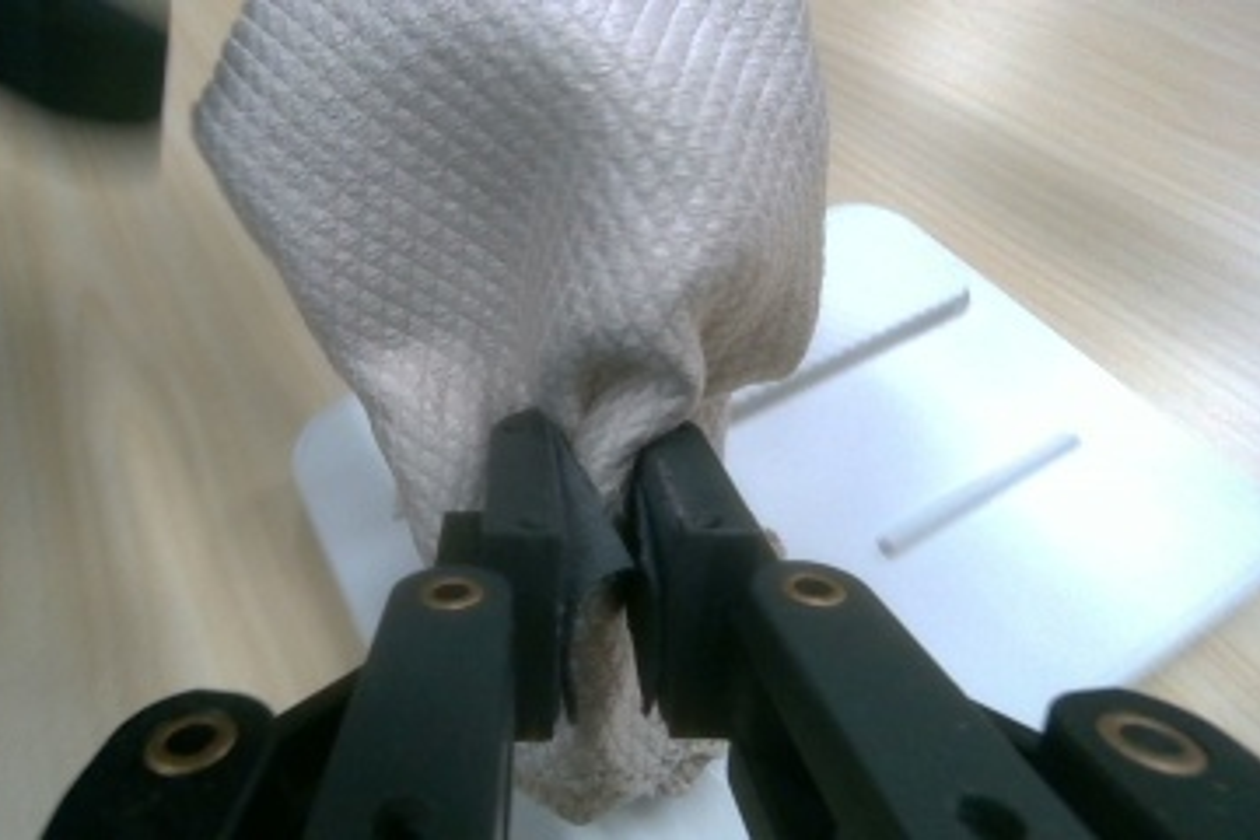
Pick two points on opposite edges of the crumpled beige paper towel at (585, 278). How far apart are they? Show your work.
True size ≈ 6.4 cm
Endpoints: (285, 278), (817, 278)
Apparent size = 817 − 285 = 532 px
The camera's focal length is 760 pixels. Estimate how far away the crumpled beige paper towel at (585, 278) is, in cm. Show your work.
Distance from the camera = focal length × true size / apparent size = 760 × 6.4 / 532 = 9.1 cm
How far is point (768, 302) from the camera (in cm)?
8.8
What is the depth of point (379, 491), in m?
0.148
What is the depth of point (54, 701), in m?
0.140
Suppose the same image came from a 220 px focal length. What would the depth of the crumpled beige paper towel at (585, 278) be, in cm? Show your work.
Distance from the camera = focal length × true size / apparent size = 220 × 6.4 / 532 = 2.6 cm
